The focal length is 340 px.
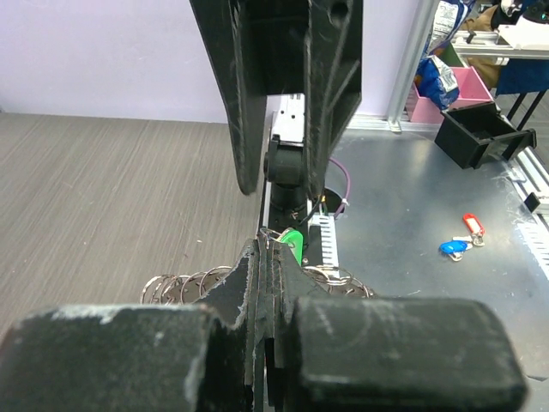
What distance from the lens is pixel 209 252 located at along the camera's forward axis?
55.4 centimetres

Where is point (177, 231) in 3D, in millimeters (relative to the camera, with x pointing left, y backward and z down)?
(170, -584, 41)

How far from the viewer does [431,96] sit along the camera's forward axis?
0.754 m

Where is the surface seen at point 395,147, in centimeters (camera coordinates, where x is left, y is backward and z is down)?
(-26.6, -74.7, -13.5)

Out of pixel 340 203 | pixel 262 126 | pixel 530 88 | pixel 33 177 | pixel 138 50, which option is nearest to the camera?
pixel 262 126

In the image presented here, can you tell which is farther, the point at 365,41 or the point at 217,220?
the point at 365,41

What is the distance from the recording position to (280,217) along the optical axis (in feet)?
1.952

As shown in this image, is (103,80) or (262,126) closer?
(262,126)

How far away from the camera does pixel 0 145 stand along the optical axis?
74.4 centimetres

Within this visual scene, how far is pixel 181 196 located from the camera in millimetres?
640

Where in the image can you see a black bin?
[479,133]

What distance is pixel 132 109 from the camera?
32.72 inches

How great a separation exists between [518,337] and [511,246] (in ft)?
0.546

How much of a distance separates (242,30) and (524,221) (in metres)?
0.654

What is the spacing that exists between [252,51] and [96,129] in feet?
2.440

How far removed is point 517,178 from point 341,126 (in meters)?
0.668

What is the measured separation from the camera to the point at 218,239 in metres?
0.572

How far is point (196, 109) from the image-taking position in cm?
82.2
